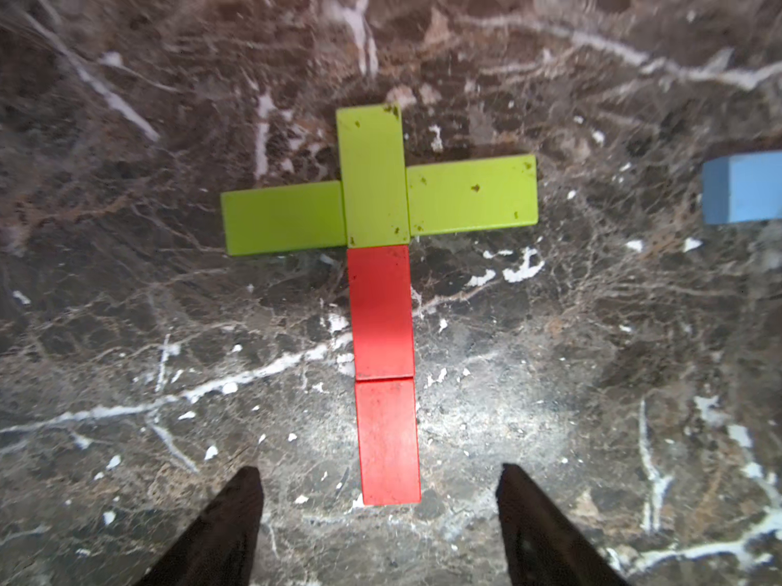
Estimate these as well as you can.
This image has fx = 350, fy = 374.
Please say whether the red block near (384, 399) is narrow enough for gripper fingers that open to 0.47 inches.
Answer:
no
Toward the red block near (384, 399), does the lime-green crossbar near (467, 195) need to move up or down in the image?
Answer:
down
